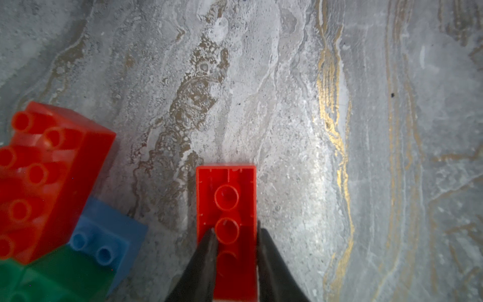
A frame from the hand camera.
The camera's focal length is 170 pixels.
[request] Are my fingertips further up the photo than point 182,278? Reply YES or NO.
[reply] YES.
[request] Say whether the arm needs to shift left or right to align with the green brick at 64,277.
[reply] Left.
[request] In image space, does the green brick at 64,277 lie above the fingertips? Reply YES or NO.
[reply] NO.
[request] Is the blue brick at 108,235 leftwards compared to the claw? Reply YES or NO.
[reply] YES.
